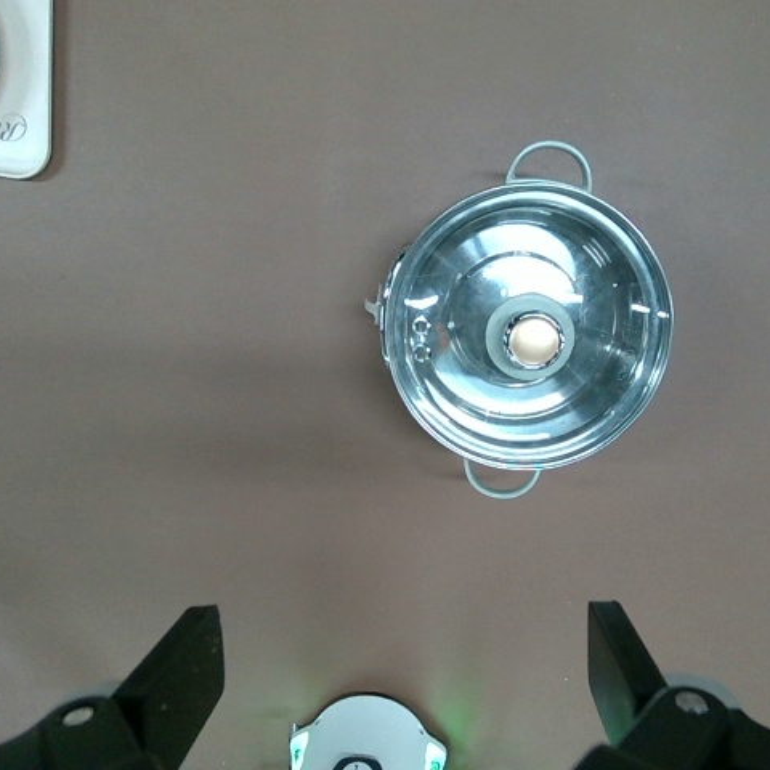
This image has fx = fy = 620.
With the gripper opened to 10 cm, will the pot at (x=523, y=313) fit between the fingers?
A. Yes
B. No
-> B.
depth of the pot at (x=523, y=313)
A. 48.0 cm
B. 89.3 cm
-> A.
